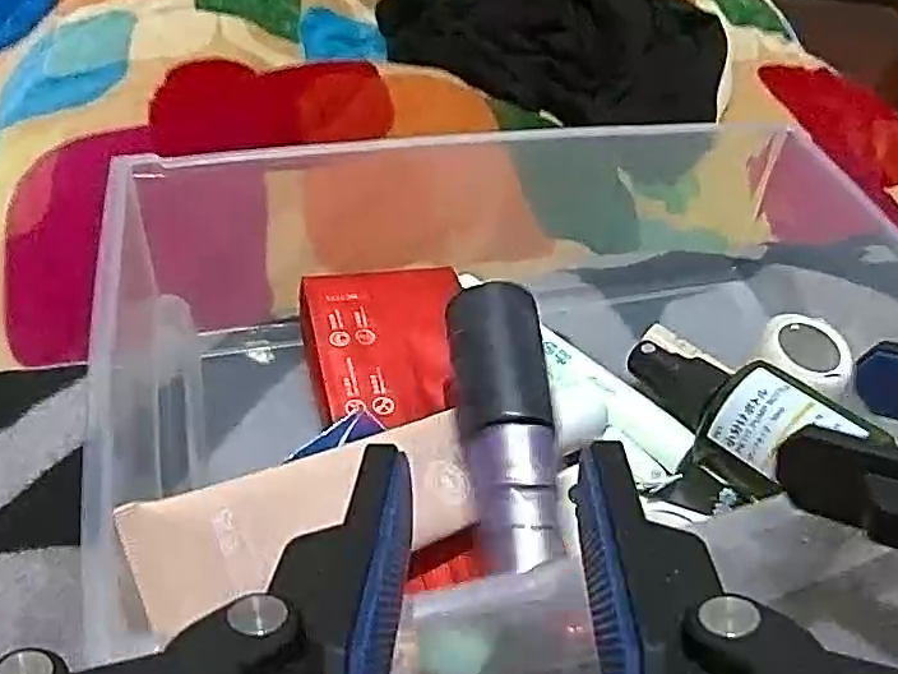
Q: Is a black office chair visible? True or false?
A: false
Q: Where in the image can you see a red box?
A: (371, 341)
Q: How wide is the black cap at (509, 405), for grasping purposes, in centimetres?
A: Just about 2.4 cm.
